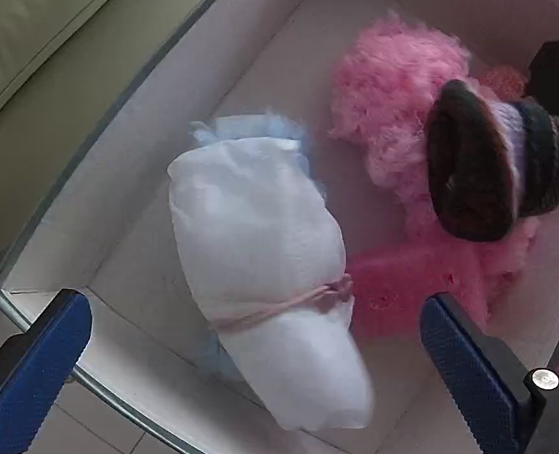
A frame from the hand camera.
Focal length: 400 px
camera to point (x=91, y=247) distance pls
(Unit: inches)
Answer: The depth is 7.1 in.
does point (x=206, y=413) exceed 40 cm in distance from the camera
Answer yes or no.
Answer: No
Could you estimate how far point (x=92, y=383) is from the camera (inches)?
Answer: 4.6 in.
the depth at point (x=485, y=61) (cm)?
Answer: It's roughly 24.7 cm from the lens.
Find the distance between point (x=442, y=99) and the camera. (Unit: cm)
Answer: Approximately 14.6 cm.
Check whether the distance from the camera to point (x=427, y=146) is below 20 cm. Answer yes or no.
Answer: Yes
